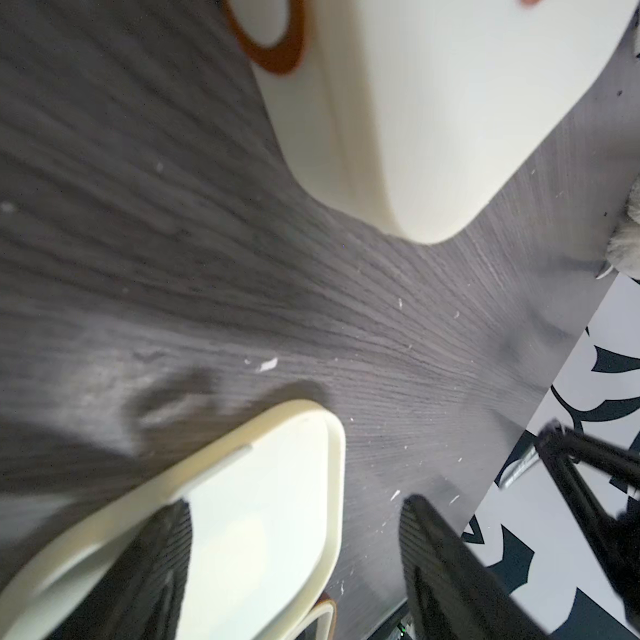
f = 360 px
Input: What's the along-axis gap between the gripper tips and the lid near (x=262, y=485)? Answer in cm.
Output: 1.7
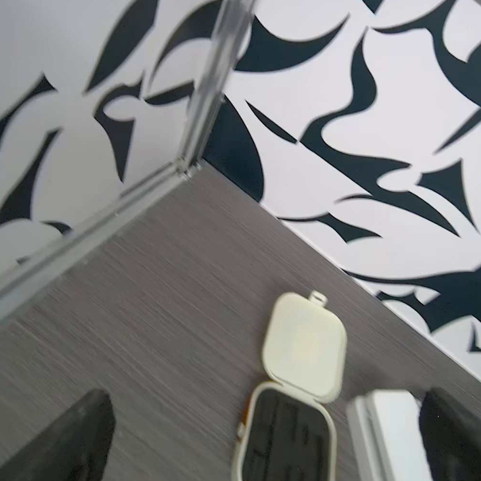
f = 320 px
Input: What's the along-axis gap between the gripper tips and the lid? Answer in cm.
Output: 24.2
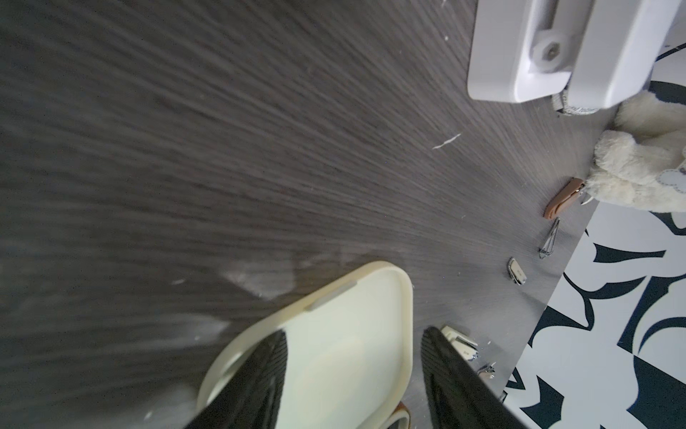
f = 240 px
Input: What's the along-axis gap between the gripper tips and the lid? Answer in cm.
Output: 1.8
